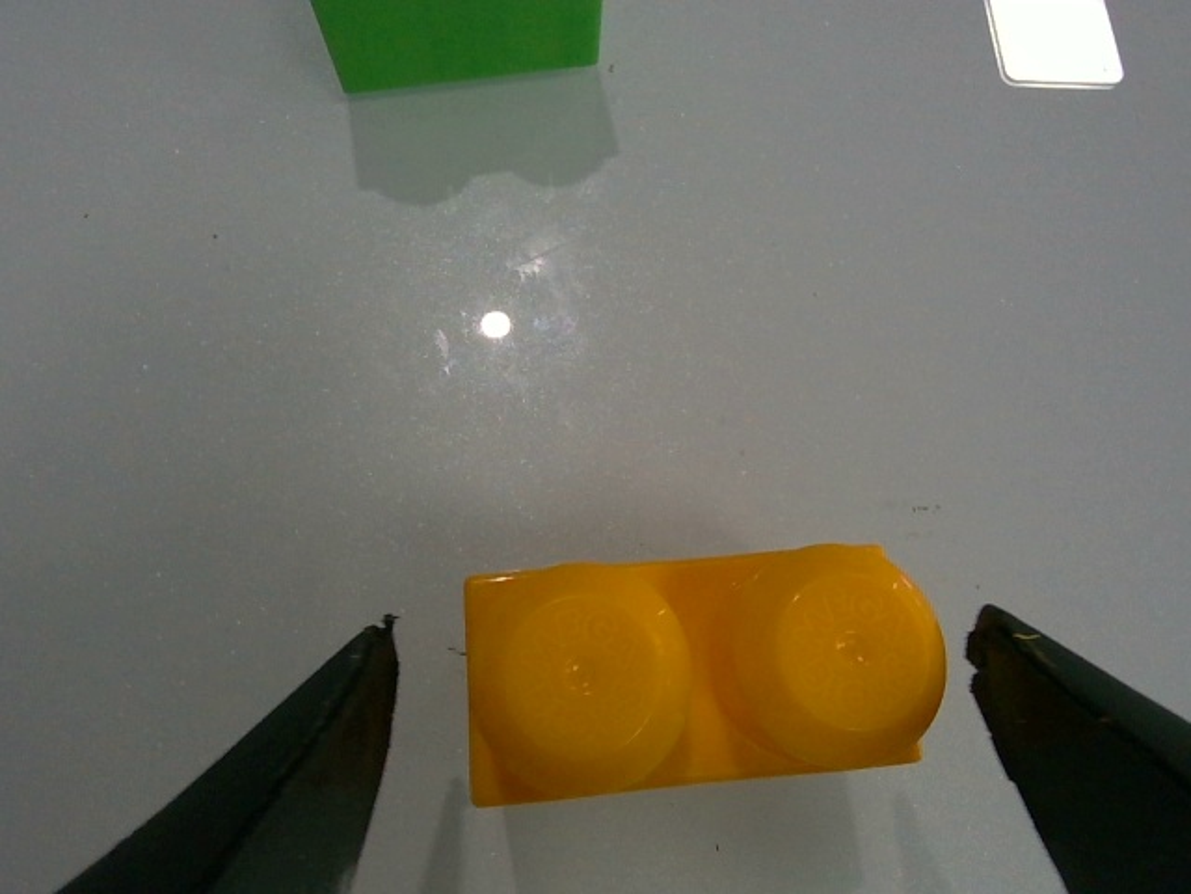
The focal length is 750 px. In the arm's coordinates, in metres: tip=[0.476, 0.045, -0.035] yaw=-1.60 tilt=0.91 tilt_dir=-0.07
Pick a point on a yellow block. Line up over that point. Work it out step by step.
Yellow block: at (622, 678)
Going straight down, the gripper lands at: (661, 614)
Error right in the picture ~ -0.007 m
Error up in the picture ~ -0.010 m
Picture right, in the arm's axes = (cos(yaw), sin(yaw)) = (cos(-1.60), sin(-1.60)) = (-0.029, -1.000)
Picture up, in the arm's axes = (-sin(yaw), cos(yaw)) = (1.000, -0.029)
Move = error right * picture right + error up * picture up = -0.007 * (-0.029, -1.000) + (-0.010) * (1.000, -0.029) = (-0.010, 0.007) m
Target = tip + move = (0.476, 0.045) + (-0.010, 0.007) = (0.466, 0.052) m
Distance to move = sqrt((-0.010)**2 + 0.007**2) = 0.012 m
Lined up to begin with (within 0.02 m)? 0.012 < 0.02, so yes
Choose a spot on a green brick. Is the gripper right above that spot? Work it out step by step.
Green brick: at (386, 45)
Going straight down, the gripper lands at: (661, 614)
Error right in the picture ~ -0.058 m
Error up in the picture ~ 0.129 m
Picture right, in the arm's axes = (cos(yaw), sin(yaw)) = (cos(-1.60), sin(-1.60)) = (-0.029, -1.000)
Picture up, in the arm's axes = (-sin(yaw), cos(yaw)) = (1.000, -0.029)
Move = error right * picture right + error up * picture up = -0.058 * (-0.029, -1.000) + 0.129 * (1.000, -0.029) = (0.131, 0.054) m
Target = tip + move = (0.476, 0.045) + (0.131, 0.054) = (0.607, 0.099) m
Distance to move = sqrt(0.131**2 + 0.054**2) = 0.142 m
Lined up (within 0.02 m)? 0.142 >= 0.02, so no
